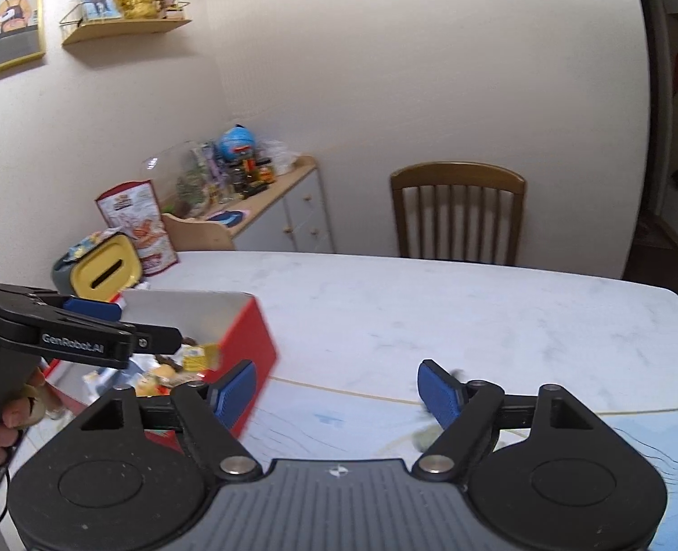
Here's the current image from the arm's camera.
- Is the surface at x=214, y=96 in front of the surface at x=459, y=16, as seen from the camera?
- No
- Give me the range from the camera to the surface at x=358, y=190.
- Approx. 49.2 inches
- I want to know how far the surface at x=196, y=369 is from the camera.
- Approx. 15.1 inches
- Compute the depth of the surface at x=361, y=96 in camera coordinates.
- Approx. 41.1 inches
- Of the surface at x=487, y=343 and the surface at x=160, y=173, which is a longer way from the camera?
- The surface at x=160, y=173
- What's the as-the-crow-flies distance from the surface at x=361, y=96 to the surface at x=487, y=343?
- Approx. 37.5 inches
